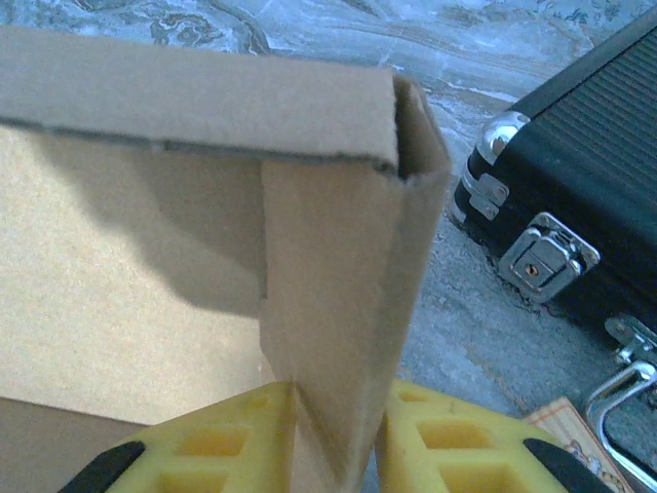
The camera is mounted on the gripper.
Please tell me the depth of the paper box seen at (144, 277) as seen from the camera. 10.8 cm
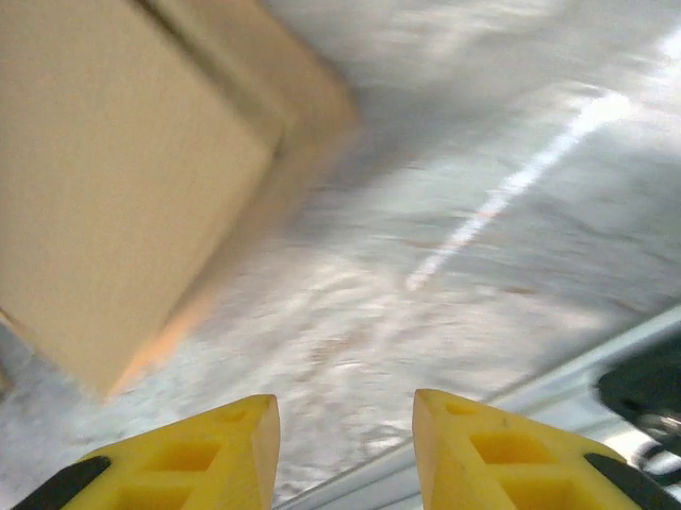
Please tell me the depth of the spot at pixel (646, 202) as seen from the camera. 14.5 cm
